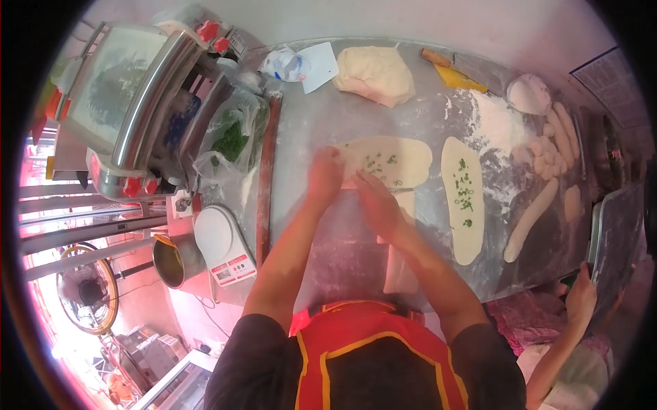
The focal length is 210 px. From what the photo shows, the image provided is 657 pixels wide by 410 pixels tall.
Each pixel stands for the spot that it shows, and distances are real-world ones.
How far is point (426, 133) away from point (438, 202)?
17.5 cm

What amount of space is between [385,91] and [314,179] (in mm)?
267

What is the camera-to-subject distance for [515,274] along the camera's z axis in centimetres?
47.7

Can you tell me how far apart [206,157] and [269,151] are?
153mm

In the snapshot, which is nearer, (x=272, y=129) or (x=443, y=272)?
(x=443, y=272)

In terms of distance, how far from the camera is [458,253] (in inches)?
18.77

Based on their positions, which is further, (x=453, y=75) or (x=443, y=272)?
(x=453, y=75)

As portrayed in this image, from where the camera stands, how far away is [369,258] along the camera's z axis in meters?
0.496

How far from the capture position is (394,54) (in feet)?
1.351

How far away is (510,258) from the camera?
17.51 inches

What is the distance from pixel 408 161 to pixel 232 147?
0.445 m

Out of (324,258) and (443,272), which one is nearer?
(443,272)

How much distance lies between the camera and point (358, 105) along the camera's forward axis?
47.2cm

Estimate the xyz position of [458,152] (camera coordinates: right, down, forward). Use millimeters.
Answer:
(295, -140, 461)

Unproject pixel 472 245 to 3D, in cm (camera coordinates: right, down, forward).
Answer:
(34.6, 9.9, 47.3)

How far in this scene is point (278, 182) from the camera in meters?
0.500

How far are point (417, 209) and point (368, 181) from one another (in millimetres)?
158

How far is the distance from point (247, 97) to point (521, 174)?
75.3cm

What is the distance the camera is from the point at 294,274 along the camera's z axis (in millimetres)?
327

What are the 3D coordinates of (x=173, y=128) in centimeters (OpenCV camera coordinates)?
(-40.3, -18.9, 35.4)

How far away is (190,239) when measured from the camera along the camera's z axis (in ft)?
1.564
